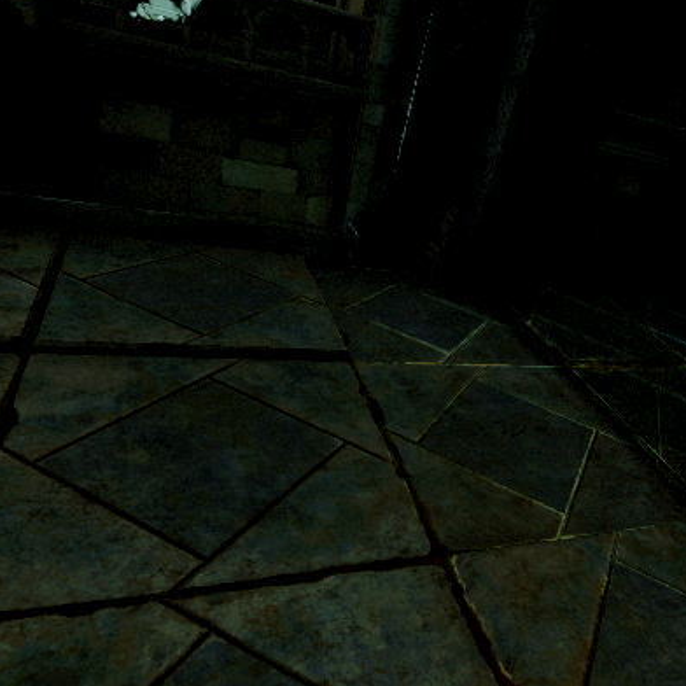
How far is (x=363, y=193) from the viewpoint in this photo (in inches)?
490

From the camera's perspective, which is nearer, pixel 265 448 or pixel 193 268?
pixel 265 448

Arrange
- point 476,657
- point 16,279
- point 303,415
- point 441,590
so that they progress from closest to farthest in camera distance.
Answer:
point 476,657 → point 441,590 → point 303,415 → point 16,279

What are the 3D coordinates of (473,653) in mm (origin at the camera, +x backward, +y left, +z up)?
(-1116, -277, -658)

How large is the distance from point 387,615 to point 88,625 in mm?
576

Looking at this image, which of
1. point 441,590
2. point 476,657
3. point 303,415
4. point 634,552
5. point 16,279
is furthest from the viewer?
point 16,279

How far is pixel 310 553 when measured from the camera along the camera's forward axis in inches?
50.8

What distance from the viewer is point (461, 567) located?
1.28 meters

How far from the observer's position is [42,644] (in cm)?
104

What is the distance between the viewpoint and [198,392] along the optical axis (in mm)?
1762

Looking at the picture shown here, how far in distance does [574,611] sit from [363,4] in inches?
488

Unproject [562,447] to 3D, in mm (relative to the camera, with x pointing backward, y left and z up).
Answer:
(-1828, -761, -361)

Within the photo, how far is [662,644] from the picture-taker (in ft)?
3.75

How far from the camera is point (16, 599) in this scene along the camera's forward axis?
1.11 metres

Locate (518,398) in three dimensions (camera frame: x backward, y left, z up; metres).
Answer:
(-2.06, -0.68, -0.21)

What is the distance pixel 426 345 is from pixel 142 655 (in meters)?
1.61

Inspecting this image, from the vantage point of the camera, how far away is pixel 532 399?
207cm

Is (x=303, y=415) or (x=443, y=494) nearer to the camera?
(x=443, y=494)

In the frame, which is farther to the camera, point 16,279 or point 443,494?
point 16,279

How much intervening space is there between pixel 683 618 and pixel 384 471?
0.84 meters

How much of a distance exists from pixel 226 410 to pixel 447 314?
1342mm

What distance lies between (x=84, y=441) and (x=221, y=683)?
29.3 inches

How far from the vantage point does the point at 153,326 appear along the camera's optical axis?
1.99 m
